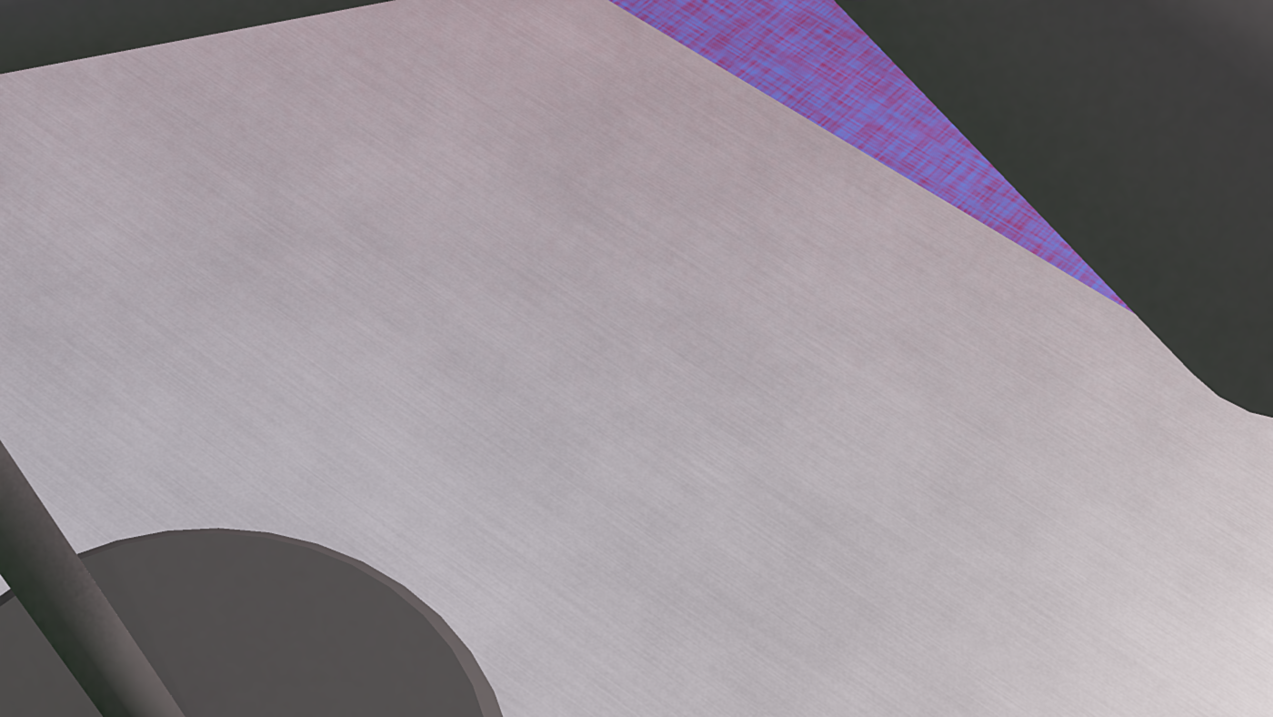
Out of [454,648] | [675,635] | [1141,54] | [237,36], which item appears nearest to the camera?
[1141,54]

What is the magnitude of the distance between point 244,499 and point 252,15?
0.223 meters

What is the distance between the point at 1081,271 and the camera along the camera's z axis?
1742 millimetres

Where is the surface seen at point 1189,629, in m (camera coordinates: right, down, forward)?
(0.122, 0.060, 0.496)

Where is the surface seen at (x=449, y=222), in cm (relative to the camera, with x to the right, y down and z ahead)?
(-4.5, -3.3, 54.8)

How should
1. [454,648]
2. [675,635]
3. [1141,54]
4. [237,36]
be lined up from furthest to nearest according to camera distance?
[237,36] → [675,635] → [454,648] → [1141,54]

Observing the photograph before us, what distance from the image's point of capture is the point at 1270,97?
271 millimetres

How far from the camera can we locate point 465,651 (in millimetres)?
450

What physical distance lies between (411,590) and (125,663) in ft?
0.317

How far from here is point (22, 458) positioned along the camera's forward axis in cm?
48.6

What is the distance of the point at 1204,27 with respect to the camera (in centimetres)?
26.6

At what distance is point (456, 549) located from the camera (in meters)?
0.485

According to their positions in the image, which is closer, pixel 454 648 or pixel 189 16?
pixel 189 16

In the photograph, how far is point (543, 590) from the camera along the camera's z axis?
0.480 metres

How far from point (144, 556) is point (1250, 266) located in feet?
0.812

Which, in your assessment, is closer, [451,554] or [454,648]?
[454,648]

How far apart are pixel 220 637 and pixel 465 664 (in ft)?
0.158

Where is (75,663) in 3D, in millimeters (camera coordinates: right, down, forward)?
(-95, 52, 383)

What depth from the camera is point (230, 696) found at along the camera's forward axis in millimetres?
433

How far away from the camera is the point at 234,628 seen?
443 millimetres

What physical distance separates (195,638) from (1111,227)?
0.223 metres

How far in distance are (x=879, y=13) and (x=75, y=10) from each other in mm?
98

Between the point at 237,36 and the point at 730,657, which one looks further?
the point at 237,36
